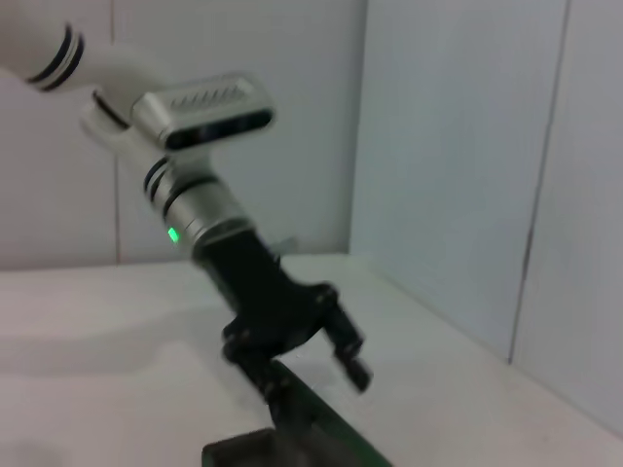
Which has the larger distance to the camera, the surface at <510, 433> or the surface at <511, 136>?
surface at <511, 136>
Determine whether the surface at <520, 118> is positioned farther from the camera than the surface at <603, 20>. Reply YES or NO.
YES
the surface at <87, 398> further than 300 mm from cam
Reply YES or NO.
YES
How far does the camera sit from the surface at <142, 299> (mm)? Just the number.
714
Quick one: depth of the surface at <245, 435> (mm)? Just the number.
467
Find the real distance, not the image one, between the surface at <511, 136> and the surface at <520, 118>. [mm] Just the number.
21
